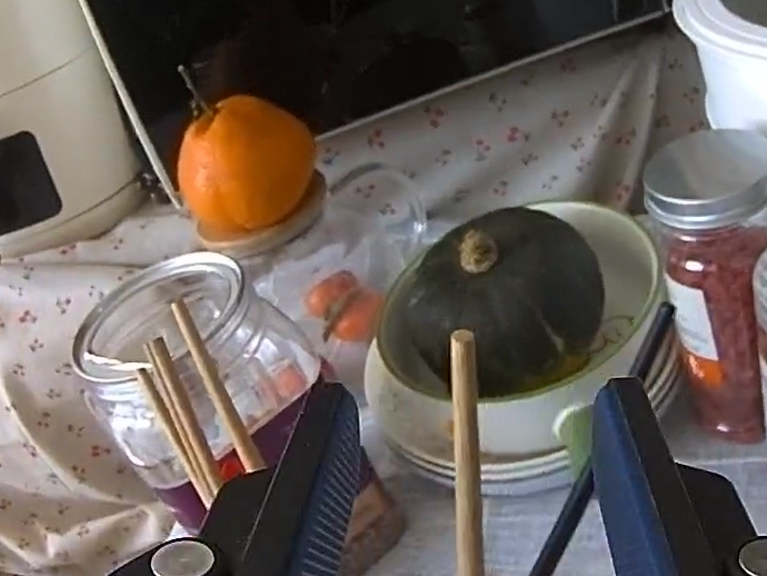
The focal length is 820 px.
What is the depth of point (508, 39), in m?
0.572
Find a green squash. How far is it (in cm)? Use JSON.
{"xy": [514, 277], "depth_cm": 38.4}
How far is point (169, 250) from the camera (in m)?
0.595
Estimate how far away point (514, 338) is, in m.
0.372
